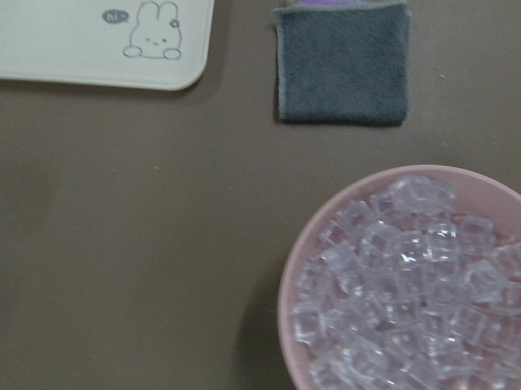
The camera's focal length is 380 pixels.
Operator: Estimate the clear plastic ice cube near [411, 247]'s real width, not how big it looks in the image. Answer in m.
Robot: about 0.025 m
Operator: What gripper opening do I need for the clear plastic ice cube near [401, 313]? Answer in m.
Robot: about 0.017 m
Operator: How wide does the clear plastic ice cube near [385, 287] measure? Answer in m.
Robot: about 0.024 m
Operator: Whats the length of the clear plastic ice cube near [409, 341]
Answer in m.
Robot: about 0.030 m
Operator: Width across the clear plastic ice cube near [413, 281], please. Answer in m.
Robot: about 0.021 m
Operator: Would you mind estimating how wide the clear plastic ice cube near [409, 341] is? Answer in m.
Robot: about 0.020 m
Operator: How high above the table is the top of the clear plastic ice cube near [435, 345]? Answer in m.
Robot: about 0.056 m
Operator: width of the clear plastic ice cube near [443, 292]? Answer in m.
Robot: about 0.024 m
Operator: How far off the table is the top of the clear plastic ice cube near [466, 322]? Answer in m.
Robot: about 0.060 m
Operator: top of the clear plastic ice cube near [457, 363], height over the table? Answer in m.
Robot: about 0.062 m
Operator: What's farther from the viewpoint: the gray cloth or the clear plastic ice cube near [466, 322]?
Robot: the gray cloth
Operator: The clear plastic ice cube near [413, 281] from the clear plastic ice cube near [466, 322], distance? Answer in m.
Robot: about 0.048 m
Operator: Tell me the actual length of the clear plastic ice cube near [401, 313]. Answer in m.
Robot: about 0.025 m
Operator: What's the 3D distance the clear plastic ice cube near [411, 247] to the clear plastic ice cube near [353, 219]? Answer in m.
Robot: about 0.052 m
